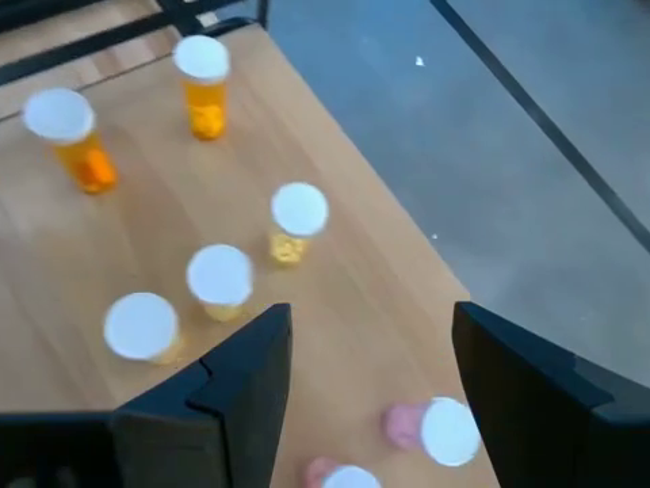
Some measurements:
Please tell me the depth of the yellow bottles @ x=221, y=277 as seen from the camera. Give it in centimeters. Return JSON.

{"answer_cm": 18.6}

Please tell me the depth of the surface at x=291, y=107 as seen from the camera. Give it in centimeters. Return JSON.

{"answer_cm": 29.4}

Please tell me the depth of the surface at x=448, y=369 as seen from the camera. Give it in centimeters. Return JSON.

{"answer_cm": 25.5}

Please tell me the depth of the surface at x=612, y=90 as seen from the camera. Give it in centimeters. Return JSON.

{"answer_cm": 180.8}

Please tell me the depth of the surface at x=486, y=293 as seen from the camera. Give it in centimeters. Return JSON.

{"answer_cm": 137.0}

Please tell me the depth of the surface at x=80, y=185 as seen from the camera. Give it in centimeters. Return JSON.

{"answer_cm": 24.5}

